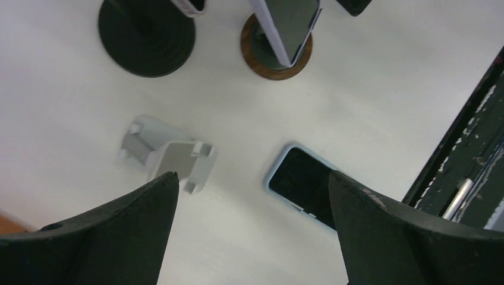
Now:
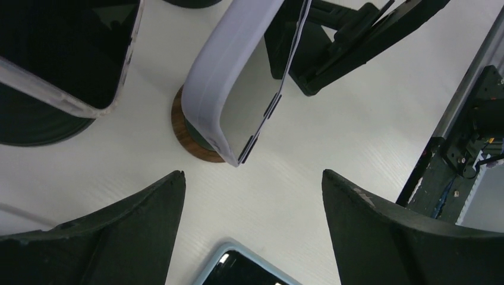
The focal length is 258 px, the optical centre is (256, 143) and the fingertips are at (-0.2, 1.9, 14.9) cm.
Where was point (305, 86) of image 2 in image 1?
[349, 4]
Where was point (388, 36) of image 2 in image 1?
out of view
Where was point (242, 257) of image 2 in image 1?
[305, 154]
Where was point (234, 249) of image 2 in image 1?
[298, 147]
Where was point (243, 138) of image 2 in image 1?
[293, 45]
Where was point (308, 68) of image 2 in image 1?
out of view
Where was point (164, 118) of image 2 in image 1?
[236, 48]
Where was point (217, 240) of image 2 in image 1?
[284, 141]
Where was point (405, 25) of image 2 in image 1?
out of view
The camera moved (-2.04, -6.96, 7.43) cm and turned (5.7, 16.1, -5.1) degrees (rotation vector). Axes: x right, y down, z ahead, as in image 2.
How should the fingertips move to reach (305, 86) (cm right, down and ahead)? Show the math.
Same point in image 1: (349, 4)
Lens distortion: small
Without the rotation = (349, 4) rotated by (-5.7, -16.1, 5.1) degrees = (280, 48)
Disparity in y = 48 - 86 = -38 px
Pixels from centre = 48 - 143 = -95 px
Depth = (focal length * move down - pixels from centre * move ahead) / disparity = (258 * (-6.96) - (-95) * 7.43) / (-38) = (-1795.68 - (-705.85)) / (-38) = -1089.83 / (-38) = 28.7 cm
Right of the camera ≈ 5.6 cm
Down from the camera ≈ -6.4 cm
Offset = (right, down, depth) - fingertips = (5.6, -6.4, 28.7) - (-0.2, 1.9, 14.9) = (5.8, -8.3, 13.8) cm
Between the fingers? no
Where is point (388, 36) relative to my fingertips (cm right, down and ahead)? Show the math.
Same point in image 1: out of view, so can't triangulate
Depth ≈ 18.3 cm
Right of the camera ≈ 9.5 cm
Down from the camera ≈ -7.7 cm
Offset = (right, down, depth) - fingertips = (9.5, -7.7, 18.3) - (-0.2, 1.9, 14.9) = (9.7, -9.6, 3.4) cm
Between the fingers? no
